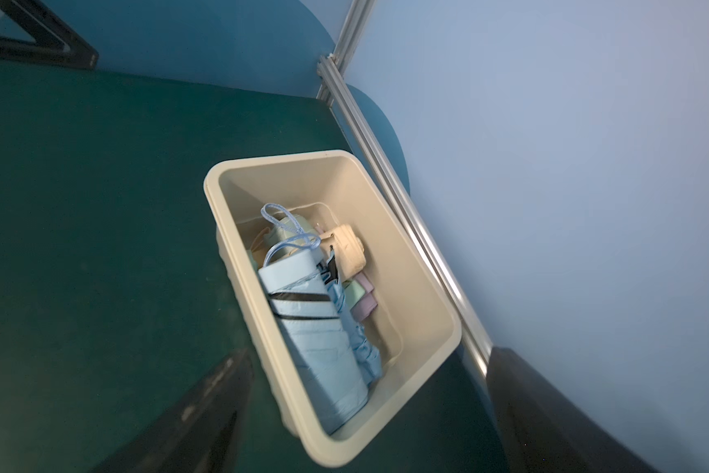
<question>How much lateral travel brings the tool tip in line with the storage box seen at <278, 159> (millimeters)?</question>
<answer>left by 112</answer>
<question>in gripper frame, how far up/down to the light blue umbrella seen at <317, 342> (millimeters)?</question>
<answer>down by 137</answer>
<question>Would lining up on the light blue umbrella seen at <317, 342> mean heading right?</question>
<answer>No.</answer>
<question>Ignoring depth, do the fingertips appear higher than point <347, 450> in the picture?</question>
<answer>Yes.</answer>
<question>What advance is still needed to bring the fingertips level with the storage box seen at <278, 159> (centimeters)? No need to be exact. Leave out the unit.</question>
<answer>28</answer>
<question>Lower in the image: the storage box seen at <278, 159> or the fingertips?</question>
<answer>The fingertips.</answer>
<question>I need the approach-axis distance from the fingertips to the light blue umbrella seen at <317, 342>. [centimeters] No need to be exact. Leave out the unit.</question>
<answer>13</answer>
